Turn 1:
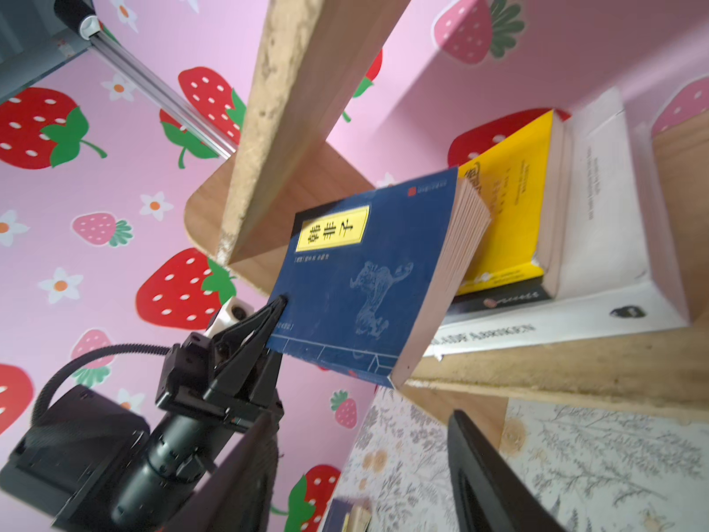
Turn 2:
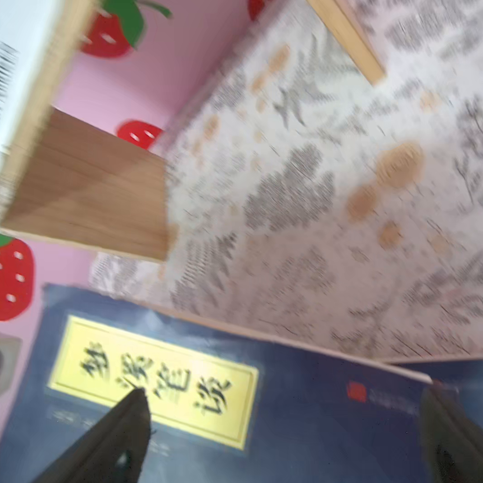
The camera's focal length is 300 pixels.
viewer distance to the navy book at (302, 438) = 12cm
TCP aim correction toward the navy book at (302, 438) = 1cm to the right, 4cm down
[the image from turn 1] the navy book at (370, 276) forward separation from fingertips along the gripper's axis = 11cm
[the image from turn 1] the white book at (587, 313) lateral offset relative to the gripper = 13cm to the right
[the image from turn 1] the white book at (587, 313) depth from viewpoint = 16cm
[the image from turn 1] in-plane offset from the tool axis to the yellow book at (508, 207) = 10cm to the right, 2cm up
